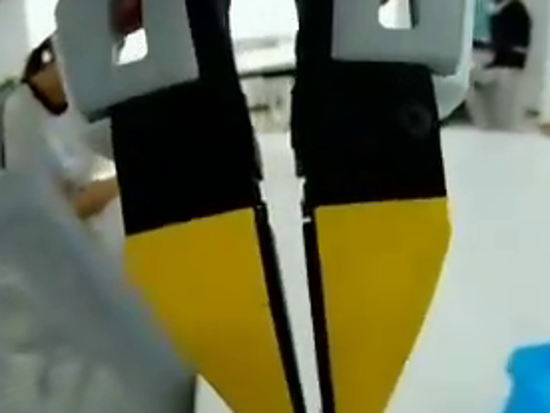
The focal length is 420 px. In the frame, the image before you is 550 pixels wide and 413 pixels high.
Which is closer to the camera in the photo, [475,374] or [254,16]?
[475,374]

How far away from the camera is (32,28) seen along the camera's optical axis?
239.9cm

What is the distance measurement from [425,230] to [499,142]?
0.68 m

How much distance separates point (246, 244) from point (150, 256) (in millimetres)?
16

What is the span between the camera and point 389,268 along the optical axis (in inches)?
2.43

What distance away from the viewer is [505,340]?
0.23 meters

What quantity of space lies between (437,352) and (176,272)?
0.21 metres

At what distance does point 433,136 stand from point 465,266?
0.934 feet

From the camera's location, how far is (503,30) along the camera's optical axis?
171.7cm

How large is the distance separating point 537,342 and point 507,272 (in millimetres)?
83

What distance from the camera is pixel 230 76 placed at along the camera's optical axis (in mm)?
69

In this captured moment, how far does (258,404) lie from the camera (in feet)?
0.21

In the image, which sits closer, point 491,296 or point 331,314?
point 331,314

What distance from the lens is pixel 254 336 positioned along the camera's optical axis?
0.208 ft

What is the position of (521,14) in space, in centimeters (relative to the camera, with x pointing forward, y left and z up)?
(174.6, -117.4, 107.2)

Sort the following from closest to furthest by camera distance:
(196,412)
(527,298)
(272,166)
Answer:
(196,412) → (527,298) → (272,166)

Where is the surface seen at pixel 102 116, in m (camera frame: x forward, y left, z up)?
(0.070, 0.030, 0.017)

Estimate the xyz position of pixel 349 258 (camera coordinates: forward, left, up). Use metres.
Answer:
(0.062, -0.011, -0.008)

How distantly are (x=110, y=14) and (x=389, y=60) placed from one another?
5.0cm

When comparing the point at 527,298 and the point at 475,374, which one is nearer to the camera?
the point at 475,374

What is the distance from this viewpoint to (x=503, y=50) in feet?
5.92

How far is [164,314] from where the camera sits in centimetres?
6.5

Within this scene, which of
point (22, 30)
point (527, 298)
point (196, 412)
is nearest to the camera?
point (196, 412)
